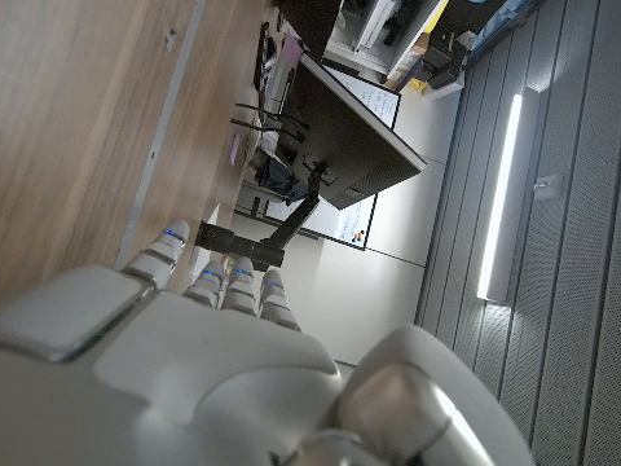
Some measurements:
Out of the spot at column 541, row 38 and the spot at column 330, row 154, which one is the farther away?
Answer: spot at column 541, row 38
Depth to the spot at column 534, row 242, please. Measure in feet.
Answer: 5
Can you tell how far the spot at column 286, row 199 is from the camera (feet)?
Answer: 5
Measure how much further back the spot at column 531, row 251 is relative to the spot at column 66, row 190. Measure in feet.
Answer: 5
please estimate depth for the spot at column 465, row 315
Measure in feet.
Answer: 6
